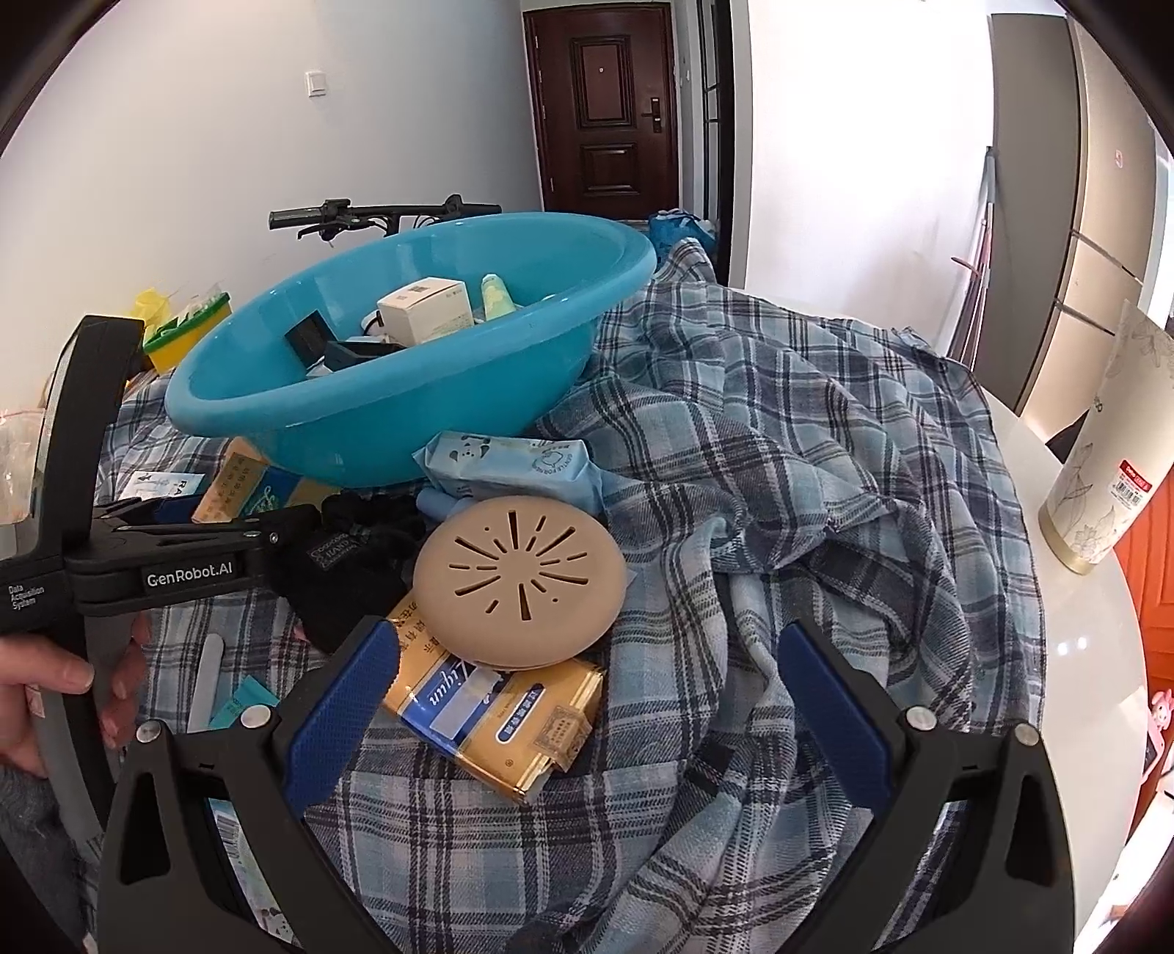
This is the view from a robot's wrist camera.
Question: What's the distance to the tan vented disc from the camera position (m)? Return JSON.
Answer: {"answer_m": 0.162}

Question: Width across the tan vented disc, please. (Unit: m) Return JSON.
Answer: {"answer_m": 0.080}

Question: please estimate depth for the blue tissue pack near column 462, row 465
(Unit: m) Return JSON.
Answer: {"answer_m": 0.195}

